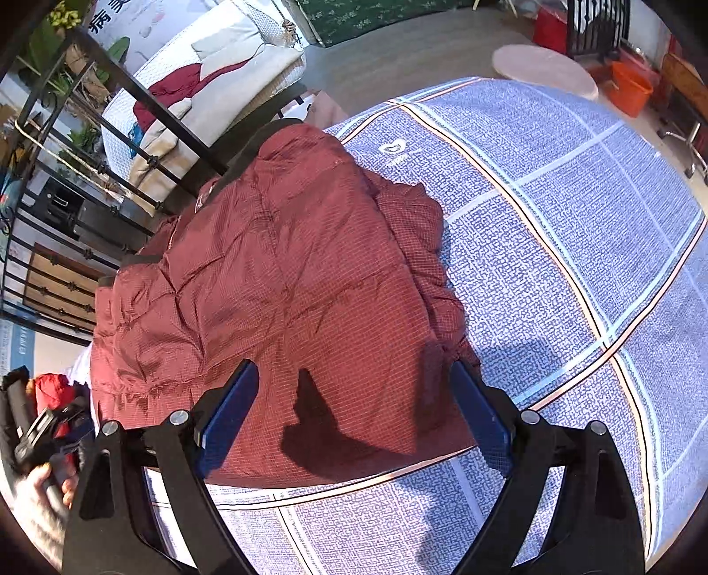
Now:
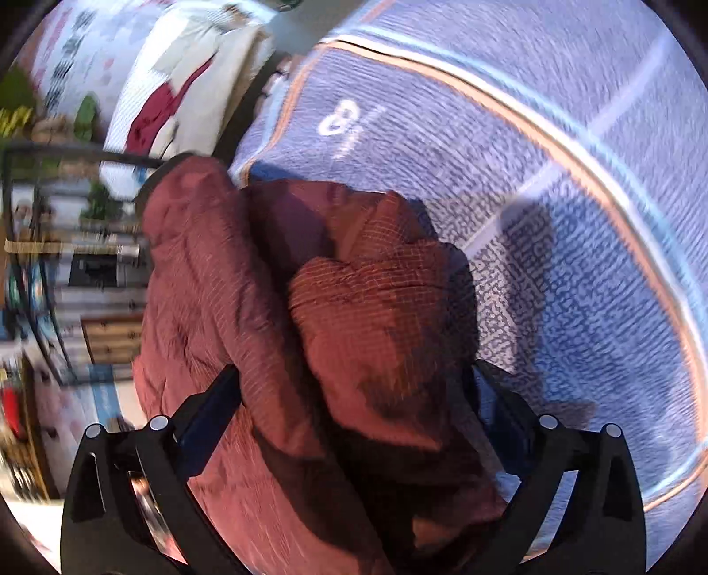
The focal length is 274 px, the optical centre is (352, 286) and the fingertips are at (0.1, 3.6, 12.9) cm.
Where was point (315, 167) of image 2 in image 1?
[371, 165]
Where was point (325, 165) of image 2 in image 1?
[377, 166]
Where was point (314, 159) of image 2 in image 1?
[371, 162]
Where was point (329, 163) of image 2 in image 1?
[381, 166]
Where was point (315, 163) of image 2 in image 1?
[371, 163]
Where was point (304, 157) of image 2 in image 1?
[364, 158]
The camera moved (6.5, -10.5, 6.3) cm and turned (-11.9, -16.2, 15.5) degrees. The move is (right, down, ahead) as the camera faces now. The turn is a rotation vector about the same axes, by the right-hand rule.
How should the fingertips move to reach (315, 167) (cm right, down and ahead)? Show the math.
Same point in image 1: (371, 165)
Lens distortion: too large to triangulate
Depth by eye ≈ 14.3 cm
Right of the camera ≈ -2.1 cm
Down from the camera ≈ -6.7 cm
Offset = (right, down, depth) − fingertips = (-2.1, -6.7, 14.3) − (0.1, 3.6, 12.9) = (-2.2, -10.3, 1.4) cm
Would closing now pinch that exact spot? no
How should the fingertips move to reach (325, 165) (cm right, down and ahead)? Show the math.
Same point in image 1: (377, 166)
Lens distortion: too large to triangulate
Depth by eye ≈ 14.0 cm
Right of the camera ≈ -1.5 cm
Down from the camera ≈ -6.7 cm
Offset = (right, down, depth) − fingertips = (-1.5, -6.7, 14.0) − (0.1, 3.6, 12.9) = (-1.6, -10.3, 1.1) cm
Would closing now pinch that exact spot? no
